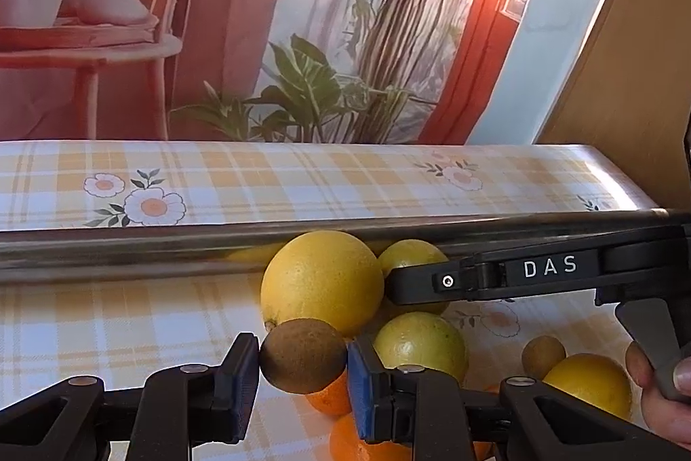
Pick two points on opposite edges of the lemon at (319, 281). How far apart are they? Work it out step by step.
True size ≈ 5.7 cm
Edge pixels: (263, 276), (382, 288)
Size in the image = √((382 − 263)² + (288 − 276)²) = 120 px
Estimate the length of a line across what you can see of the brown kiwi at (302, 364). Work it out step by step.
True size ≈ 2.2 cm
Edge pixels: (302, 318), (302, 394)
Size in the image = 394 − 318 = 76 px
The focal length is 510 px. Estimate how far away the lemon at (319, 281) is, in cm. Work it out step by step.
Distance = focal length × true size / size in the image = 510 × 5.7 / 120 = 24.2 cm
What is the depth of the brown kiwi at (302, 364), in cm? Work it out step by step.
Distance = focal length × true size / size in the image = 510 × 2.2 / 76 = 14.8 cm
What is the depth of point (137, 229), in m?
0.249
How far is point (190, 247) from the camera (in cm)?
25.5
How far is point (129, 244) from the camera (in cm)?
24.3
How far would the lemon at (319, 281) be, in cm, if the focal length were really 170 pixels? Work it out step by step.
Distance = focal length × true size / size in the image = 170 × 5.7 / 120 = 8.1 cm
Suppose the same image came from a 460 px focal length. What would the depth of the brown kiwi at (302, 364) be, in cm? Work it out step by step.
Distance = focal length × true size / size in the image = 460 × 2.2 / 76 = 13.3 cm
